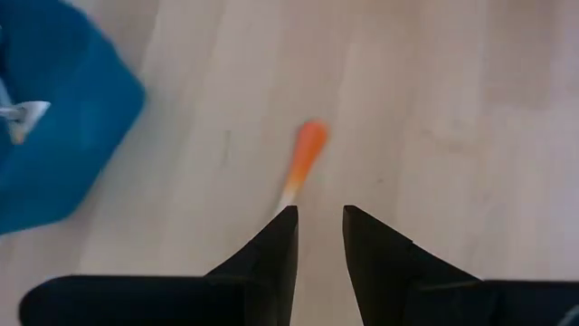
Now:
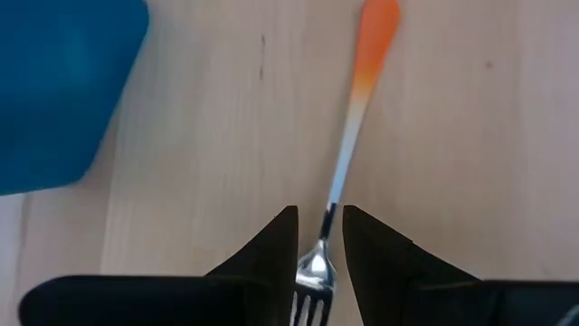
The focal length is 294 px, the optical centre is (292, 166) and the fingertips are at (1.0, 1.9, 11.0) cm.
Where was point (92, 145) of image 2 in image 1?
[82, 191]
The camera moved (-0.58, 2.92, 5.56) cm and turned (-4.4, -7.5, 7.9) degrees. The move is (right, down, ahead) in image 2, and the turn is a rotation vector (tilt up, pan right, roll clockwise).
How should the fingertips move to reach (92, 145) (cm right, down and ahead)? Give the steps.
In image 1: (82, 191)
Lens distortion: small
Corrected for the turn = (82, 191) rotated by (4.4, 7.5, -7.9) degrees = (140, 191)
Parallax in x = 140 - 92 = 48 px
Pixels from centre = 140 - 292 = -152 px
Depth = (focal length * move right - pixels from centre * move ahead) / parallax = (294 * (-0.58) - (-152) * 5.56) / 48 = (-170.52 - (-845.12)) / 48 = 674.6 / 48 = 14.1 cm
Right of the camera = (x - centre x) * depth / focal length = (92 - 292) * 14.1 / 294 = -9.6 cm
Down from the camera = (y - centre y) * depth / focal length = (145 - 166) * 14.1 / 294 = -1.0 cm
From the fingertips = (right, down, depth) - fingertips = (-9.6, -1.0, 14.1) - (1.0, 1.9, 11.0) = (-10.6, -2.9, 3.1) cm
Between the fingers? no
